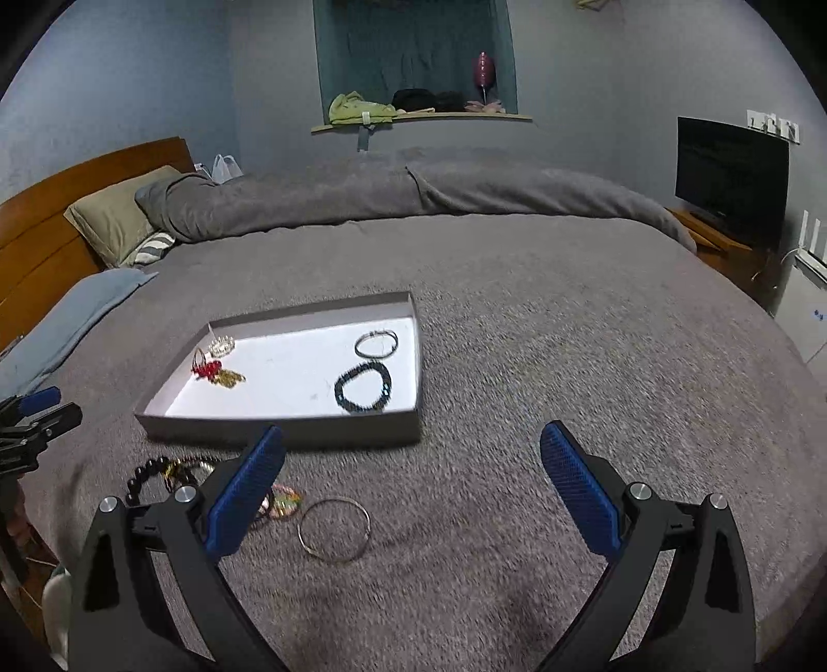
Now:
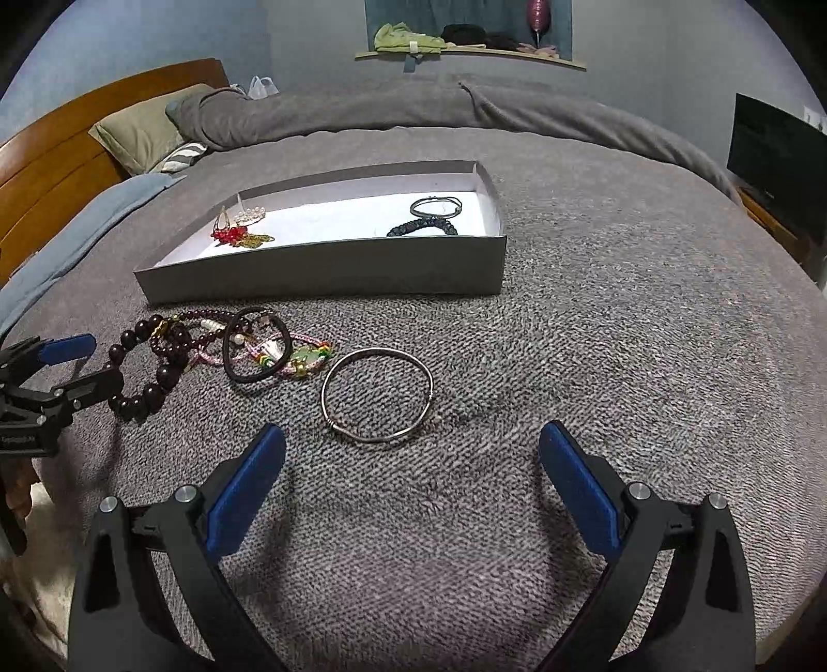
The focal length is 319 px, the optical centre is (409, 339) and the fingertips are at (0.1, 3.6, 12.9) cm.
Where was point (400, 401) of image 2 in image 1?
[349, 533]
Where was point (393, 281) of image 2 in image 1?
[339, 440]
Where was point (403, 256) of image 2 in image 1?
[343, 426]
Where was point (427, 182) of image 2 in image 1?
[370, 313]
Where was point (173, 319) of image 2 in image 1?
[178, 463]
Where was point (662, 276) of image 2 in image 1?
[574, 389]
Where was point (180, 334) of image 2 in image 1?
[186, 477]
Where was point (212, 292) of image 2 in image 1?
[203, 440]
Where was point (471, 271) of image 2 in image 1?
[394, 433]
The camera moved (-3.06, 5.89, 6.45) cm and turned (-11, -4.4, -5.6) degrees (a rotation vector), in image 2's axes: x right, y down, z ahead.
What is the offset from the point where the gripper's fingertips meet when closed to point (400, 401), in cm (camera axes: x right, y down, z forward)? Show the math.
In image 1: (349, 533)
Lens distortion: too large to triangulate
Depth by eye ≈ 13.4 cm
Right of the camera = (x - centre x) · depth / focal length = (400 - 409) · 13.4 / 319 = -0.4 cm
Down from the camera = (y - centre y) · depth / focal length = (401 - 339) · 13.4 / 319 = 2.6 cm
Offset = (right, down, depth) - fingertips = (-0.4, 2.6, 13.4) - (0.1, 3.6, 12.9) = (-0.5, -1.0, 0.5) cm
Between the fingers? maybe
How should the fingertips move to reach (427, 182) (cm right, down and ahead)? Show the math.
In image 1: (370, 313)
Lens distortion: too large to triangulate
Depth by eye ≈ 30.4 cm
Right of the camera ≈ 1.8 cm
Down from the camera ≈ -16.4 cm
Offset = (right, down, depth) - fingertips = (1.8, -16.4, 30.4) - (0.1, 3.6, 12.9) = (1.7, -20.0, 17.5) cm
Between the fingers? no
